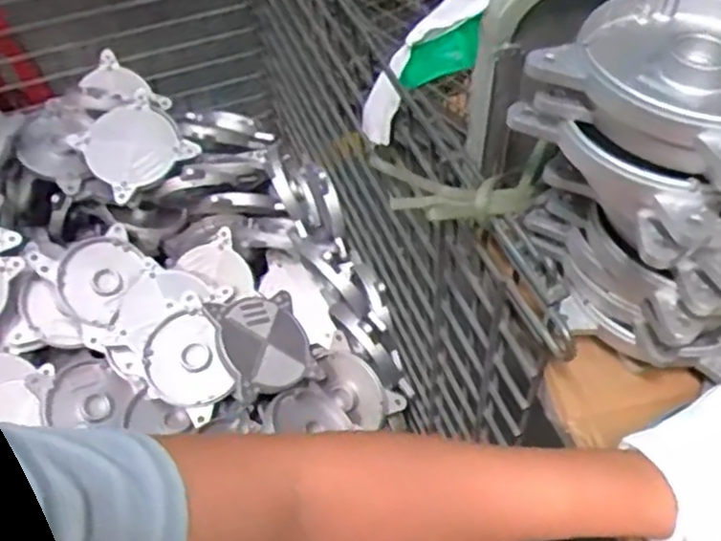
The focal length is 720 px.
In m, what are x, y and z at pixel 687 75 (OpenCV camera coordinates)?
(0.194, -0.116, 0.424)

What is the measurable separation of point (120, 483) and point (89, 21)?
95.9 cm

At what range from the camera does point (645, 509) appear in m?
0.409

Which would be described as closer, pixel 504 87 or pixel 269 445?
pixel 269 445

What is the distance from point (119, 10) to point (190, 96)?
0.738ft

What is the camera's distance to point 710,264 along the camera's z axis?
0.440 m

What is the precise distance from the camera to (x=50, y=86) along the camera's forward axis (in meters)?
1.144

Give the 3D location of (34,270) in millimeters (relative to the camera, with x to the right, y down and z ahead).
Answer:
(-465, 1, 1020)

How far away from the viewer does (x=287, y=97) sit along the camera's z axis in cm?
130.1

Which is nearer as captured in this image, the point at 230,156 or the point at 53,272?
the point at 53,272

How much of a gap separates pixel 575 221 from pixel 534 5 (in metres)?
0.153

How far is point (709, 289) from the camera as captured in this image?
0.449 m

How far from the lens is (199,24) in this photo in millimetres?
1192

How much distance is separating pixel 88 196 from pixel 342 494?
844mm

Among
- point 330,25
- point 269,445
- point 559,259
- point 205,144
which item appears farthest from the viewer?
point 205,144

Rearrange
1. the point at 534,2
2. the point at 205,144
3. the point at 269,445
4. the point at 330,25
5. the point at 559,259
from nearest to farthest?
1. the point at 269,445
2. the point at 534,2
3. the point at 559,259
4. the point at 330,25
5. the point at 205,144

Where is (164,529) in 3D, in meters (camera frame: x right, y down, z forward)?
(-0.085, 0.112, 0.309)

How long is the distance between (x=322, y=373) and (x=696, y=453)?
0.624 metres

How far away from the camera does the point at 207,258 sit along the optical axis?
1.039 meters

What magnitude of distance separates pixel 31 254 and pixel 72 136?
18.1cm

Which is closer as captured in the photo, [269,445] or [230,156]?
[269,445]

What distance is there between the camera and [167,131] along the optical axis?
109.1cm

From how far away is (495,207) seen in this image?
0.531 meters
